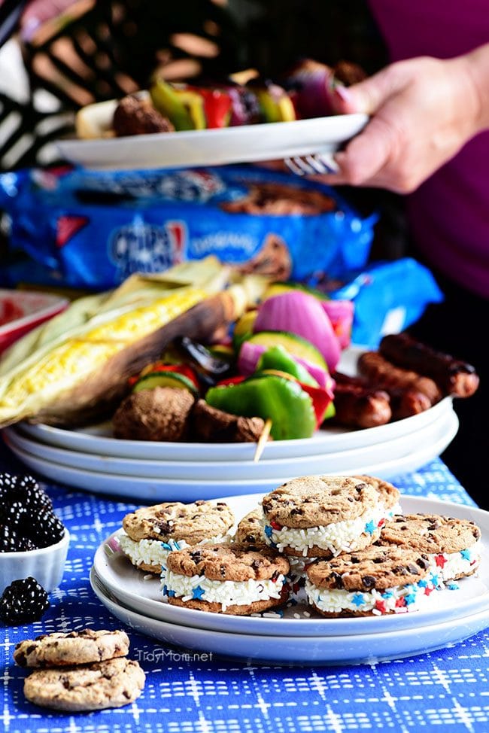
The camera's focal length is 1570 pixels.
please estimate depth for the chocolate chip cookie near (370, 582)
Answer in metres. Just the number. 0.698
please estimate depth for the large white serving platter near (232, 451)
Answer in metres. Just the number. 0.897
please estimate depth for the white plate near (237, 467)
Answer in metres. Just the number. 0.888
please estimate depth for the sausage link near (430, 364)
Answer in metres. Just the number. 1.005
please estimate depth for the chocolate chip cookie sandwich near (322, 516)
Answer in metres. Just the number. 0.711
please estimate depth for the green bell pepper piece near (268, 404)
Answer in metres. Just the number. 0.917
